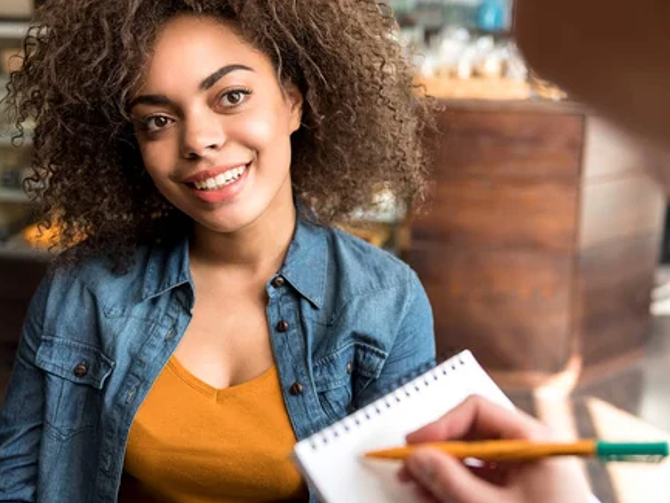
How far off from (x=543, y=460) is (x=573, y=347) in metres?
2.82

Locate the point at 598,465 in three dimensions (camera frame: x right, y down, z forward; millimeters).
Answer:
(918, 744, 2866)

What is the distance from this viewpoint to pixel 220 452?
1.13 metres

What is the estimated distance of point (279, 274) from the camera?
4.06ft

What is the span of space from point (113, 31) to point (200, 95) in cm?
17

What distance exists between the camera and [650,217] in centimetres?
340

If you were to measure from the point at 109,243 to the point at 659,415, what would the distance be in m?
2.50

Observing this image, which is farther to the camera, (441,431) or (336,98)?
(336,98)

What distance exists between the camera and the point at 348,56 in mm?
1263

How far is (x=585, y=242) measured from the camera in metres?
3.20

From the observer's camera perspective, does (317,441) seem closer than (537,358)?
Yes

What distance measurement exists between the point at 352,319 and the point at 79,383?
414mm

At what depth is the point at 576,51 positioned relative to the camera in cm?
34

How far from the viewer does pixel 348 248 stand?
1314 millimetres

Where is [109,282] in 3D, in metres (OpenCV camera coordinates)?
(-0.35, 0.05, 1.28)

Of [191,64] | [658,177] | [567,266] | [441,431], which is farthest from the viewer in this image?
[567,266]

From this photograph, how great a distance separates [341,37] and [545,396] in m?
2.38

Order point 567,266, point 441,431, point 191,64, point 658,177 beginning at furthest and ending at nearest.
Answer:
1. point 567,266
2. point 191,64
3. point 441,431
4. point 658,177

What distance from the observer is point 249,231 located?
1241mm

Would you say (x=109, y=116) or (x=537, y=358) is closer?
(x=109, y=116)

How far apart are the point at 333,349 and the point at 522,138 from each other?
6.93 feet

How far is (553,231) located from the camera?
3.17 metres

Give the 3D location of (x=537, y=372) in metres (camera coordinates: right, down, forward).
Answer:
(0.83, 0.49, 3.35)
